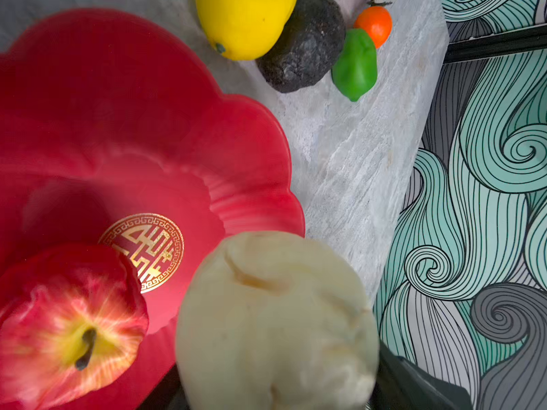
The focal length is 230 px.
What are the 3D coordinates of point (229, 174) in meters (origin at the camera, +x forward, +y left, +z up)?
(0.198, 0.037, 0.024)

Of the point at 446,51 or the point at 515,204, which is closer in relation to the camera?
the point at 515,204

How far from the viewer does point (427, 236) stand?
1.849 feet

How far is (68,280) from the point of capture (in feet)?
0.348

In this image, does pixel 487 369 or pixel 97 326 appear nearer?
pixel 97 326

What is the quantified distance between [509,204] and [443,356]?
0.353 meters

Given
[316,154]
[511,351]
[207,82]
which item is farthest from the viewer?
[511,351]

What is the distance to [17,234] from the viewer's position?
131 millimetres

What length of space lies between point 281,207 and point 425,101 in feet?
1.593

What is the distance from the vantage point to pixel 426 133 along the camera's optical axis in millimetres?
591

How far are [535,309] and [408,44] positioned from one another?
1.739 ft

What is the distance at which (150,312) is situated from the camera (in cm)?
19.1

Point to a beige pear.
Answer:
(277, 319)

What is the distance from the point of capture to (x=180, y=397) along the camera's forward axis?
0.206ft

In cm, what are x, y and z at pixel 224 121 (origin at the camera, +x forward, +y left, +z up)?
(16.0, 3.3, 5.3)

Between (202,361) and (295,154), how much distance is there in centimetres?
23.0

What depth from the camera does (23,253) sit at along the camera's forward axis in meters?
0.134

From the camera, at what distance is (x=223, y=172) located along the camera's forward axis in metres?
0.196
